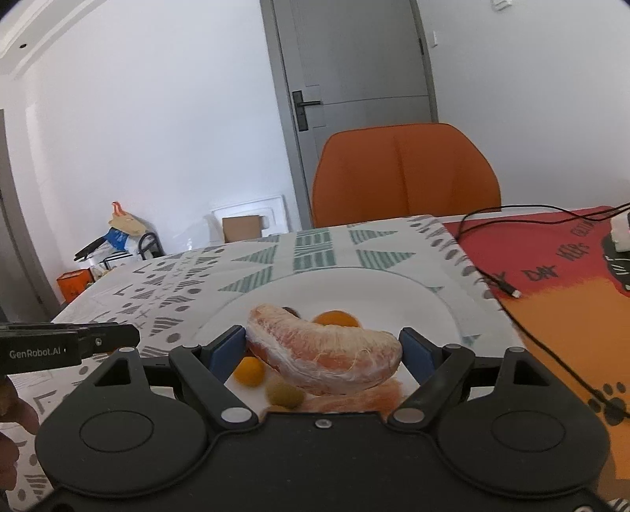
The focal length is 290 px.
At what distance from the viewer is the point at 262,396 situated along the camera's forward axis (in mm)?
202

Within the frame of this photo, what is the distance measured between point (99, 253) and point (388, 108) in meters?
2.124

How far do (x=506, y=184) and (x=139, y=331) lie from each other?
121.9 cm

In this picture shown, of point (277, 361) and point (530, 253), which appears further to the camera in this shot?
point (530, 253)

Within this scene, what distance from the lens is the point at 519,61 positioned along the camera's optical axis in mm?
626

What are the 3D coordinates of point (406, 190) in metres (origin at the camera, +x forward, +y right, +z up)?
(0.734, 0.215, 0.183)

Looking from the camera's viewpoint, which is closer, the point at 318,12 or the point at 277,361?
the point at 277,361

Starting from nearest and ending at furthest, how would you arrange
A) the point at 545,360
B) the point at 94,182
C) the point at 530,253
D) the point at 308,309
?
the point at 545,360, the point at 308,309, the point at 530,253, the point at 94,182

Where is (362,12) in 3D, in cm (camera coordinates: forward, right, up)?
(121.5, 22.2, 141.6)

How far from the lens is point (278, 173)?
165.4 cm

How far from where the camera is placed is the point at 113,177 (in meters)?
1.623

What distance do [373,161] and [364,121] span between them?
3.166ft

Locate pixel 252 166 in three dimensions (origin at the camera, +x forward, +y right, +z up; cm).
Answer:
(163.3, -41.6, 55.7)

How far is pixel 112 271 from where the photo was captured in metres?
0.541

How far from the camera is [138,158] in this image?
1.584m

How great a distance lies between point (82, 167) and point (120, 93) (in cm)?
64.1

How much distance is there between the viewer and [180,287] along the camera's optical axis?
39.7cm

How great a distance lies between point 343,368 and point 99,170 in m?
2.307

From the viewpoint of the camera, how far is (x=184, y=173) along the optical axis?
1644mm

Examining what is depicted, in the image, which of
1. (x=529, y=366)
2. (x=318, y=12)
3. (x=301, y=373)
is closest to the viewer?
(x=529, y=366)

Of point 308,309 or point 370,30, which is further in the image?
point 370,30

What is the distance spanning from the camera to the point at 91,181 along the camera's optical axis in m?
1.619

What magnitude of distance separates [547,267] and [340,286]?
26.9cm
